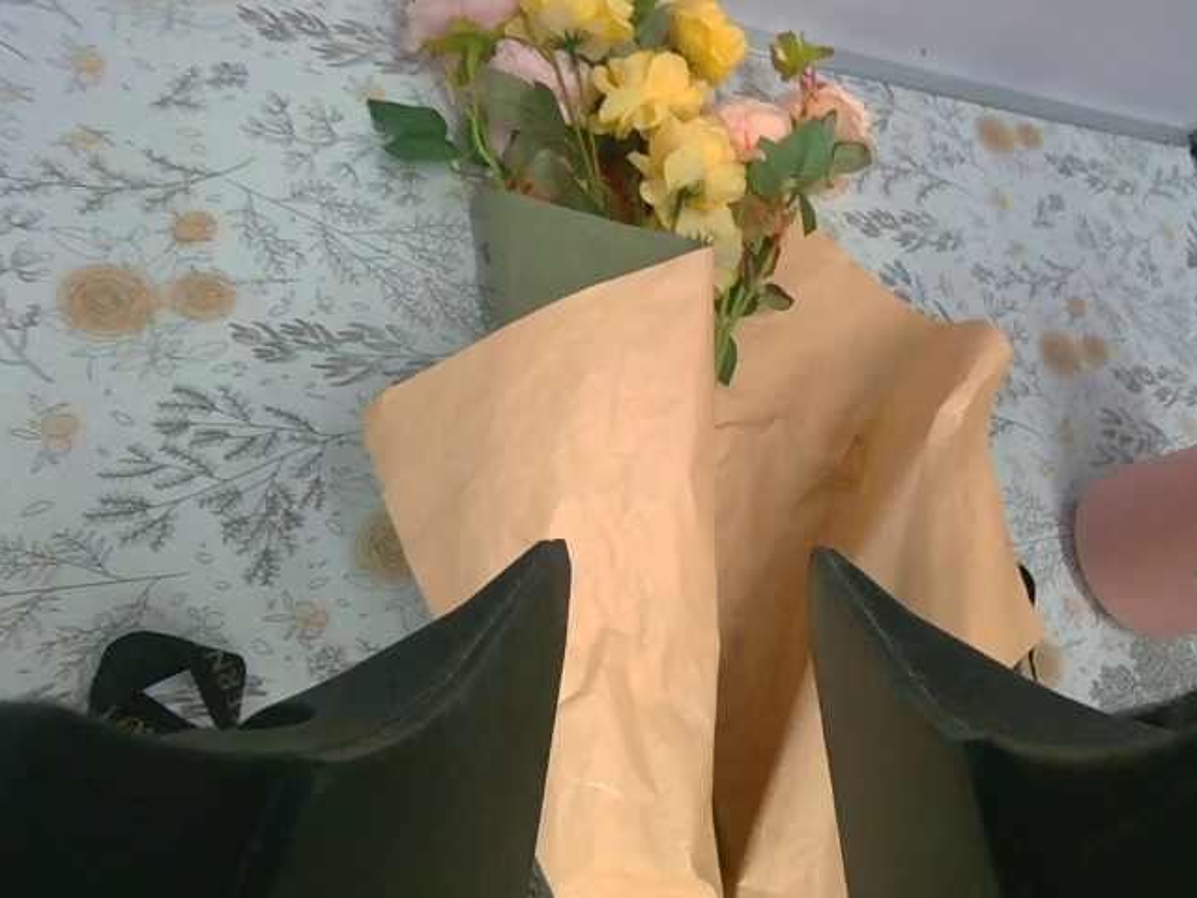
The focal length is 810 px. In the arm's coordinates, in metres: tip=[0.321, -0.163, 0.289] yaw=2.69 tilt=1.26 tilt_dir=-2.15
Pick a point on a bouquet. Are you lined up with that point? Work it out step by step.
Bouquet: at (591, 130)
Going straight down, the gripper lands at: (485, 683)
Gap right in the image ≈ 0.024 m
Gap up in the image ≈ 0.304 m
Image right, in the arm's axes = (cos(yaw), sin(yaw)) = (cos(2.69), sin(2.69)) = (-0.900, 0.436)
Image up, in the arm's axes = (-sin(yaw), cos(yaw)) = (-0.436, -0.900)
Move = gap right × image right + gap up × image up = 0.024 × (-0.900, 0.436) + 0.304 × (-0.436, -0.900) = (-0.154, -0.263) m
New position = tip + move = (0.321, -0.163) + (-0.154, -0.263) = (0.167, -0.426) m
Distance to move = √((-0.154)² + (-0.263)²) = 0.305 m
Lined up (within 0.02 m)? 0.305 ≥ 0.02, so no
